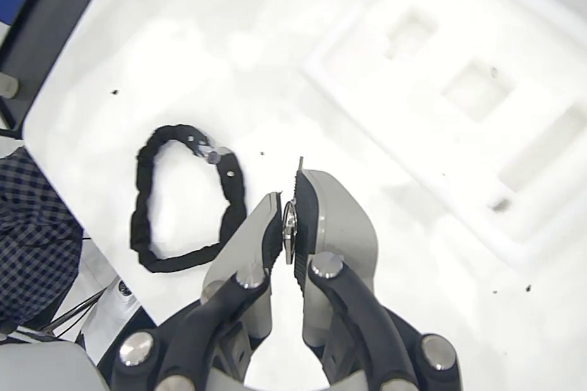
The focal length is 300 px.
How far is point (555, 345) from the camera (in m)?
0.279
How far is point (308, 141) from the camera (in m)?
0.381
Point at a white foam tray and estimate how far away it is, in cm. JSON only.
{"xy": [506, 103], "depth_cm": 28.2}
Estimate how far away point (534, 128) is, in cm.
27.2
